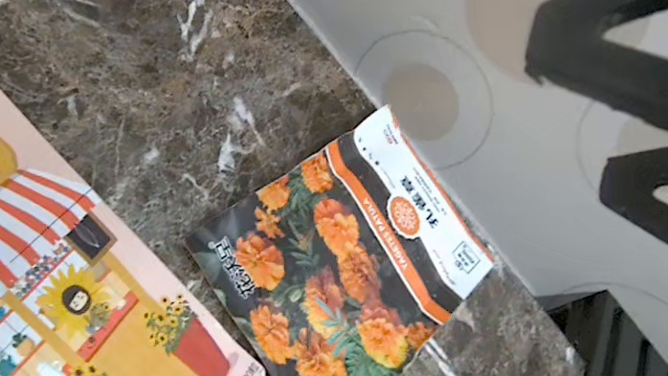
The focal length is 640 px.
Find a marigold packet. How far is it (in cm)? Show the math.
Position in the image: (342, 263)
Endpoints: (285, 175), (409, 360)
Apparent size = √((409 - 285)² + (360 - 175)²) = 223 px
True size ≈ 10.7 cm
Distance from the camera = focal length × true size / apparent size = 640 × 10.7 / 223 = 30.7 cm
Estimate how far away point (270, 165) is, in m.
0.333
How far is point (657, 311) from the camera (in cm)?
45.0
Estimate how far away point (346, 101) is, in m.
0.388
